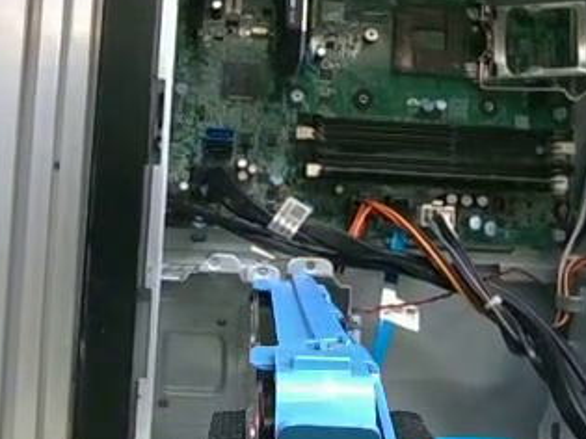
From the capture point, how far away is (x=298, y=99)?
1.381ft

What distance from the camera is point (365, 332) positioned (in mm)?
372

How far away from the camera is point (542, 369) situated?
36.6 centimetres

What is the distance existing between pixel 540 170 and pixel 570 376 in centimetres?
12.5

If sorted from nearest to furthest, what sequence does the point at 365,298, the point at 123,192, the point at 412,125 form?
the point at 123,192 < the point at 365,298 < the point at 412,125

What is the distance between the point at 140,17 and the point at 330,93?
0.593ft

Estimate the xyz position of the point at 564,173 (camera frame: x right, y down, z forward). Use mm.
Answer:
(153, -26, 422)

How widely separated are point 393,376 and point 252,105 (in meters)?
0.175

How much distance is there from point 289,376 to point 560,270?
325 millimetres

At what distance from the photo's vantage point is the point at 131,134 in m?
0.260

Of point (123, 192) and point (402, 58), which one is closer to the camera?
point (123, 192)

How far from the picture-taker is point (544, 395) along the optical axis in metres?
0.437

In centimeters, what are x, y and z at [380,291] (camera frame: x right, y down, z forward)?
(4.4, 3.6, 38.0)

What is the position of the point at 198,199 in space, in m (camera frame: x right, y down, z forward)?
(-0.048, -0.010, 0.373)

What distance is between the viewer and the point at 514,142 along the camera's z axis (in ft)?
1.403

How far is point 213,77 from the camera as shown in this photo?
0.419m

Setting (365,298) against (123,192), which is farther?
(365,298)

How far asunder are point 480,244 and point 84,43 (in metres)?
0.261

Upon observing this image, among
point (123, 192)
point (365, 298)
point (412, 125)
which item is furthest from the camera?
point (412, 125)

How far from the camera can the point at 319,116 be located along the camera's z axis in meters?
0.410

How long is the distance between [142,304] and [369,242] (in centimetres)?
15.8

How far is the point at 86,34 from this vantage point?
1.418ft

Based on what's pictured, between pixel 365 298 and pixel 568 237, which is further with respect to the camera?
pixel 568 237
